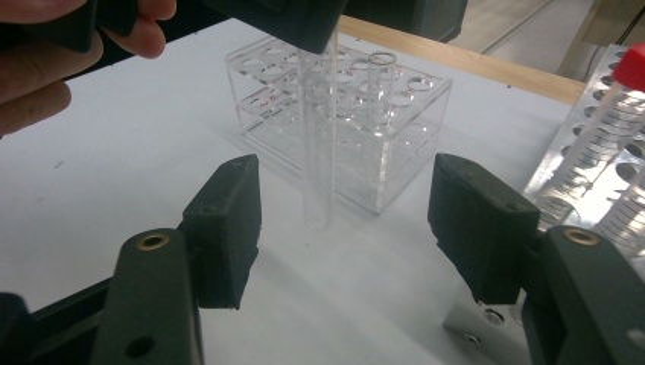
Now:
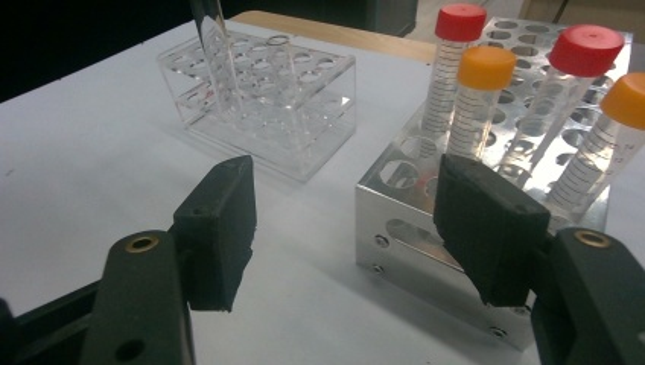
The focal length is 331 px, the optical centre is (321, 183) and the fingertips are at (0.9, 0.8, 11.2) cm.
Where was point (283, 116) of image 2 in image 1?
[365, 140]
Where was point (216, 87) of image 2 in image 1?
[296, 99]
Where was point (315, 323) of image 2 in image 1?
out of view
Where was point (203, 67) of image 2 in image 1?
[275, 74]
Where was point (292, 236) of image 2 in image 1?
[366, 279]
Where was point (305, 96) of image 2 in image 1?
[400, 123]
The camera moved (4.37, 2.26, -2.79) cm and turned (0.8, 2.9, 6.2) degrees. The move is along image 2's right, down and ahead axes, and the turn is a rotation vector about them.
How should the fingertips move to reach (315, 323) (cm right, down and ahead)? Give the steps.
Match in image 1: out of view, so can't triangulate
Depth ≈ 18.8 cm
Right of the camera = (x − centre x) × depth ÷ focal length = (315 − 321) × 18.8 ÷ 331 = -0.3 cm
Down from the camera = (y − centre y) × depth ÷ focal length = (323 − 183) × 18.8 ÷ 331 = 8.0 cm
Offset = (right, down, depth) − fingertips = (-0.3, 8.0, 18.8) − (0.9, 0.8, 11.2) = (-1.2, 7.2, 7.6) cm
If I closed now, would that point be between the fingertips? no
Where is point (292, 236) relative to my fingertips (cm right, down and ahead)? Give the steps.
Match in image 1: (366, 279)
Lens distortion: small
With the camera's turn undone = (366, 279) rotated by (-0.8, -2.9, -6.2) degrees = (360, 279)
Parallax in x = 360 − 292 = 68 px
Pixels from centre = 360 − 321 = 39 px
Depth = (focal length × move right − pixels from centre × move ahead) ÷ parallax = (331 × 4.37 − 39 × (-2.79)) ÷ 68 = (1446.47 − (-108.81)) ÷ 68 = 1555.28 ÷ 68 = 22.9 cm
Right of the camera = (x − centre x) × depth ÷ focal length = (292 − 321) × 22.9 ÷ 331 = -2.0 cm
Down from the camera = (y − centre y) × depth ÷ focal length = (236 − 183) × 22.9 ÷ 331 = 3.7 cm
Offset = (right, down, depth) − fingertips = (-2.0, 3.7, 22.9) − (0.9, 0.8, 11.2) = (-2.9, 2.9, 11.7) cm
If I closed now, would that point be between the fingertips? no
